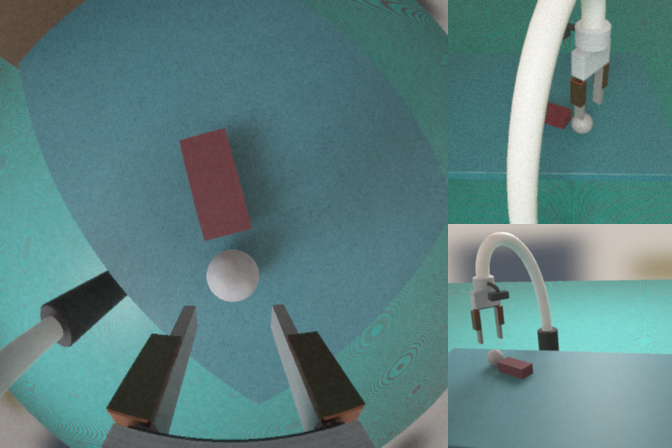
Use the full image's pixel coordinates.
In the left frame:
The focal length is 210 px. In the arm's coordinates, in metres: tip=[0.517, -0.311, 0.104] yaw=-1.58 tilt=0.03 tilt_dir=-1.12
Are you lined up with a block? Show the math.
Block: pixel (215, 184)
Spot straight below the gripper: (232, 299)
Offset right in the image ≈ -0.017 m
Offset up in the image ≈ 0.120 m
Image right, in the arm's axes = (cos(yaw), sin(yaw)) = (cos(-1.58), sin(-1.58)) = (-0.009, -1.000)
Image up, in the arm's axes = (-sin(yaw), cos(yaw)) = (1.000, -0.009)
Move = offset right * image right + offset up * image up = -0.017 * (-0.009, -1.000) + 0.120 * (1.000, -0.009) = (0.120, 0.016) m
New position = tip + move = (0.517, -0.311) + (0.120, 0.016) = (0.637, -0.295) m
Distance to move = sqrt(0.120^2 + 0.016^2) = 0.121 m
Lined up (within 0.02 m)? 0.121 >= 0.02, so no
